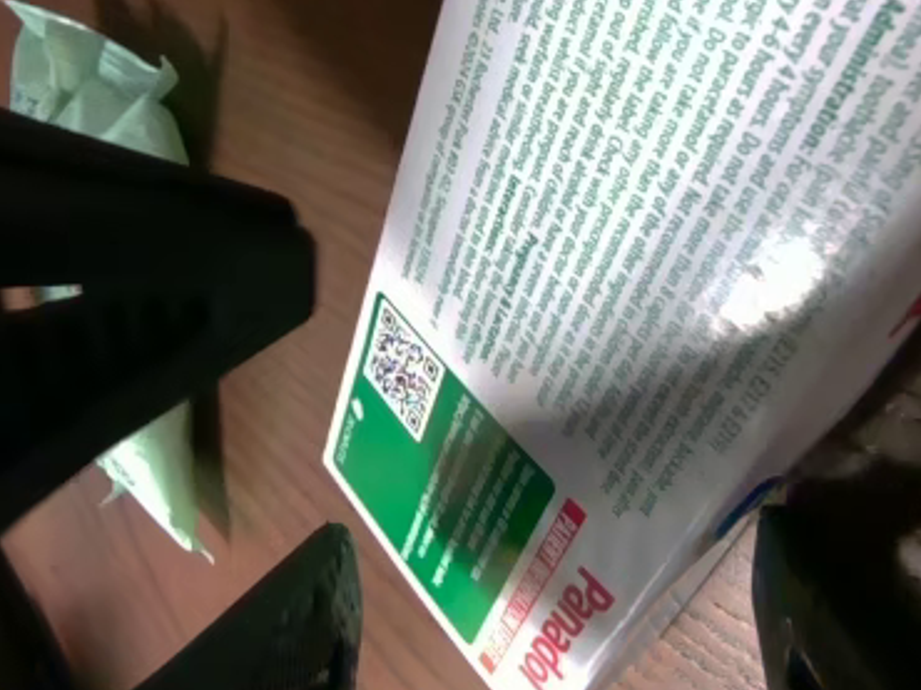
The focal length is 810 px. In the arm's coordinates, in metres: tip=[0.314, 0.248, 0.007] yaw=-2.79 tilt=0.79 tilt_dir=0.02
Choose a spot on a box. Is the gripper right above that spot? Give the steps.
Box: pixel (782, 41)
Going straight down, the gripper lands at: (538, 586)
Offset right in the picture ≈ 0.027 m
Offset up in the picture ≈ 0.060 m
Picture right, in the arm's axes = (cos(yaw), sin(yaw)) = (cos(-2.79), sin(-2.79)) = (-0.939, -0.344)
Picture up, in the arm's axes = (-sin(yaw), cos(yaw)) = (0.344, -0.939)
Move = offset right · picture right + offset up · picture up = 0.027 · (-0.939, -0.344) + 0.060 · (0.344, -0.939) = (-0.005, -0.066) m
New position = tip + move = (0.314, 0.248) + (-0.005, -0.066) = (0.309, 0.182) m
Distance to move = √((-0.005)² + (-0.066)²) = 0.066 m
Lined up (within 0.02 m)? 0.066 ≥ 0.02, so no
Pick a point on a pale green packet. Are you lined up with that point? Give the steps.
Pale green packet: pixel (85, 85)
Going straight down, the gripper lands at: (538, 586)
Offset right in the picture ≈ -0.143 m
Offset up in the picture ≈ 0.062 m
Picture right, in the arm's axes = (cos(yaw), sin(yaw)) = (cos(-2.79), sin(-2.79)) = (-0.939, -0.344)
Picture up, in the arm's axes = (-sin(yaw), cos(yaw)) = (0.344, -0.939)
Move = offset right · picture right + offset up · picture up = -0.143 · (-0.939, -0.344) + 0.062 · (0.344, -0.939) = (0.156, -0.009) m
New position = tip + move = (0.314, 0.248) + (0.156, -0.009) = (0.470, 0.239) m
Distance to move = √(0.156² + (-0.009)²) = 0.156 m
Lined up (within 0.02 m)? 0.156 ≥ 0.02, so no
